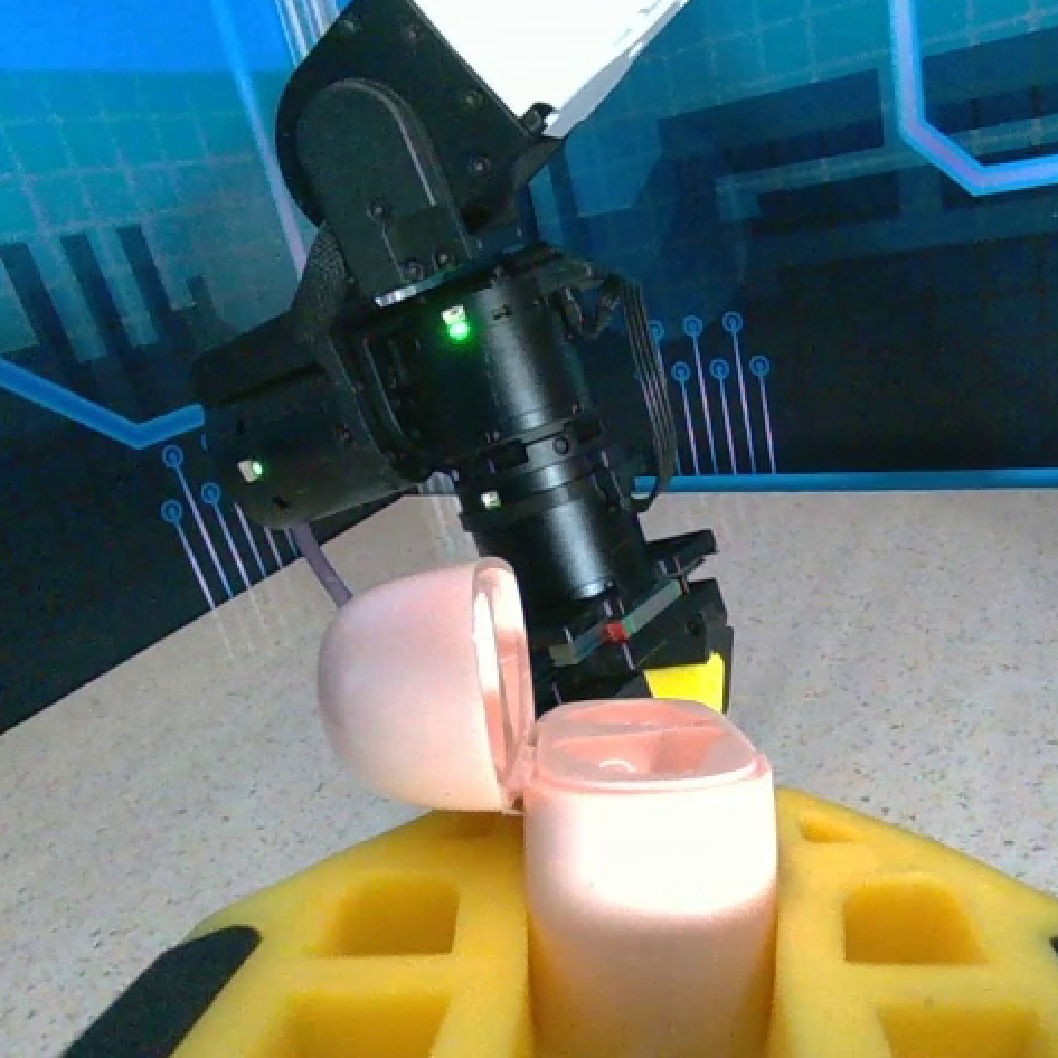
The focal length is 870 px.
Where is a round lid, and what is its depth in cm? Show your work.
Pixel: (423, 667)
Edges: (413, 578), (437, 805)
Size in pixels = √((437 - 413)² + (805 - 578)²) = 228 px
True size ≈ 1.8 cm
Distance from the camera = focal length · true size / size in pixels = 870 · 1.8 / 228 = 6.9 cm
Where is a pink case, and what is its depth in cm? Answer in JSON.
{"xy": [643, 799], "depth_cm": 6.0}
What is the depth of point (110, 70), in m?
0.64
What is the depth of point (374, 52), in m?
0.23
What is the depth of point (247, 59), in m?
0.74
